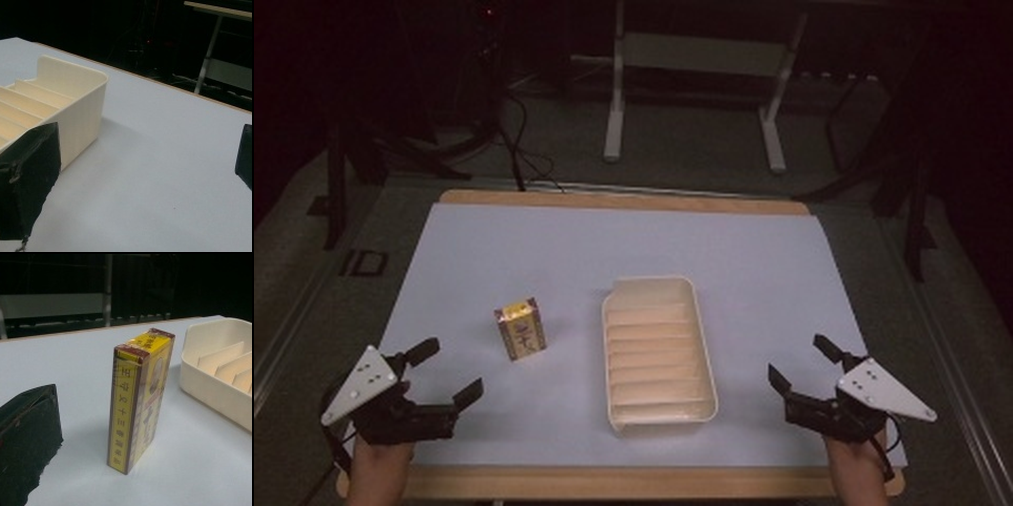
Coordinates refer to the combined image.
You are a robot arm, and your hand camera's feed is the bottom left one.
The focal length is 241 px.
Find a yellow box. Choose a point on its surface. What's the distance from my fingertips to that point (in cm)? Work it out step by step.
Where the fingertips would meet: pixel (175, 401), depth ≈ 11.2 cm
Yellow box: pixel (140, 398), depth ≈ 18.3 cm
Ahead = object depth − fingertip depth = 18.3 − 11.2 = 7.1 cm
Right of the fingertips ≈ -2.0 cm
Down from the fingertips ≈ 0.3 cm
Straight-line distance = √(ahead² + right² + down²) = √(7.1² + (-2.0)² + 0.3²) = 7.4 cm
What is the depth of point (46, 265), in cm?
179.5
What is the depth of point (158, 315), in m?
2.597
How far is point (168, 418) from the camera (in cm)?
30.1
